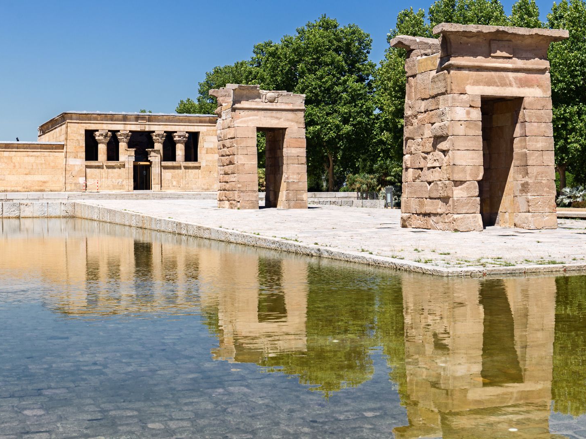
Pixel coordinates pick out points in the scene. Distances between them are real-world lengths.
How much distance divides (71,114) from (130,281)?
4173 centimetres

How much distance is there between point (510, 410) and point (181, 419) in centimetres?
183

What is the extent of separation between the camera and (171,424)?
431cm

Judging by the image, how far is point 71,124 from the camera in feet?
165

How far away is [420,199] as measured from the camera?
19.2 meters

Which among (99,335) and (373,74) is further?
(373,74)

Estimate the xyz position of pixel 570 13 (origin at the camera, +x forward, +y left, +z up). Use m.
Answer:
(41.68, -14.51, 10.81)

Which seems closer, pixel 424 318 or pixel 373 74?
pixel 424 318

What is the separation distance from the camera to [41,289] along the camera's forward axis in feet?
32.7

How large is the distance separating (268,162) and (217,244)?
15088mm

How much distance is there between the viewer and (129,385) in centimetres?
511

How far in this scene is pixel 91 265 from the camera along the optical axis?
1316 cm

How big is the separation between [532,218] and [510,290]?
10.2 metres

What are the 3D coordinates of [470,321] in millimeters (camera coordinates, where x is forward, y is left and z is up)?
(7186, -1593, -920)

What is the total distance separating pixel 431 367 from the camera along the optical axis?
5513 millimetres

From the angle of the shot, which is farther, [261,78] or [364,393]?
[261,78]

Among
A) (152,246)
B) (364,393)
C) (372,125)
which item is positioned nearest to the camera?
(364,393)

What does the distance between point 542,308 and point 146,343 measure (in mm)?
3860

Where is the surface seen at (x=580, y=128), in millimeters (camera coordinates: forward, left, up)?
(39560, -14265, 4520)

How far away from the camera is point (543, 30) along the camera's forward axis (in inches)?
735

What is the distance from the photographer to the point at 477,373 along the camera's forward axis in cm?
532

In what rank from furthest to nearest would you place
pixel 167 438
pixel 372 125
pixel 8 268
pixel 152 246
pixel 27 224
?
pixel 372 125 → pixel 27 224 → pixel 152 246 → pixel 8 268 → pixel 167 438

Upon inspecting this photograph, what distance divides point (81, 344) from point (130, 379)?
4.22 ft
